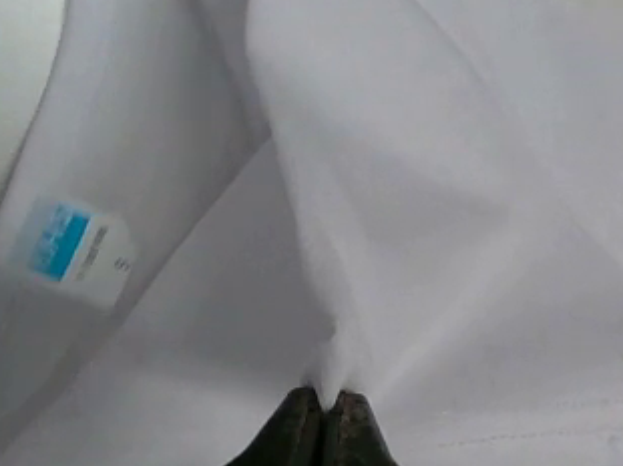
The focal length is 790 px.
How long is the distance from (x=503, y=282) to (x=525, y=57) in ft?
0.239

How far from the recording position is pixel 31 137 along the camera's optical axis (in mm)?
215

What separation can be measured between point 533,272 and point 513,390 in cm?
4.5

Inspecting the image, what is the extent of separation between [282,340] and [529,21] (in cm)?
12.8

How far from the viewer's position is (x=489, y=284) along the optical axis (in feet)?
0.842

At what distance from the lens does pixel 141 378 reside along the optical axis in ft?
0.782

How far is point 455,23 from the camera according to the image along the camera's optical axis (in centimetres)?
24.7

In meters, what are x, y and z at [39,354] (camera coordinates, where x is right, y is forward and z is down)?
(-0.078, 0.227, 0.035)

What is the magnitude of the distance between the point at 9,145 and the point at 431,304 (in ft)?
0.429

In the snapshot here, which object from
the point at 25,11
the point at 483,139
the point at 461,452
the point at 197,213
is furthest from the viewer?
the point at 461,452

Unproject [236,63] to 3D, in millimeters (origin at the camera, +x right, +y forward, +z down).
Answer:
(-20, 225, -46)

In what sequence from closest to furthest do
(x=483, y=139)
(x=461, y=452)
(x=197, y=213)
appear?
1. (x=197, y=213)
2. (x=483, y=139)
3. (x=461, y=452)

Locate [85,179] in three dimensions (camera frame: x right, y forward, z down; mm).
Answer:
(-61, 221, -14)

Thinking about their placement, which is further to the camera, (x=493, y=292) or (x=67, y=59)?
(x=493, y=292)

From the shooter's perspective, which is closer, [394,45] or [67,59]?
[67,59]

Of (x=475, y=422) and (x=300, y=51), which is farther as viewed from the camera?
(x=475, y=422)

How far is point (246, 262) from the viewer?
0.238 metres

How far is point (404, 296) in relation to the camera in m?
0.248

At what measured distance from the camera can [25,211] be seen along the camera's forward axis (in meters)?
0.218

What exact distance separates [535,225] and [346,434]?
0.548 ft

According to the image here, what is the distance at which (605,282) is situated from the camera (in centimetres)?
27.6

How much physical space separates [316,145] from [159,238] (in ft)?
0.172

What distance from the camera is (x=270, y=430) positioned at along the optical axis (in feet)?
0.384
